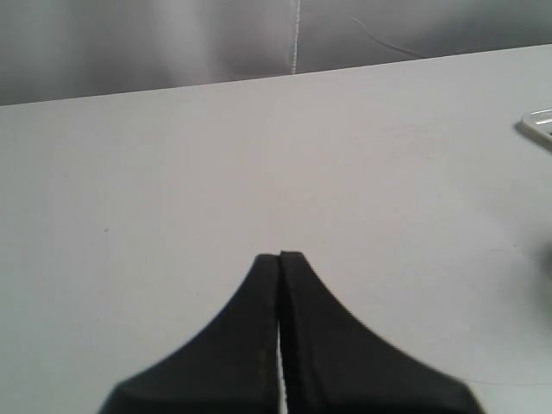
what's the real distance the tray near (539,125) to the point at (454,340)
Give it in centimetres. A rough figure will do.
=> 32 cm
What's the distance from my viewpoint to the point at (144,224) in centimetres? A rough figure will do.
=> 43 cm
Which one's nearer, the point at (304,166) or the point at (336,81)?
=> the point at (304,166)
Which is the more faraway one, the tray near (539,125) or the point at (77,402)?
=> the tray near (539,125)
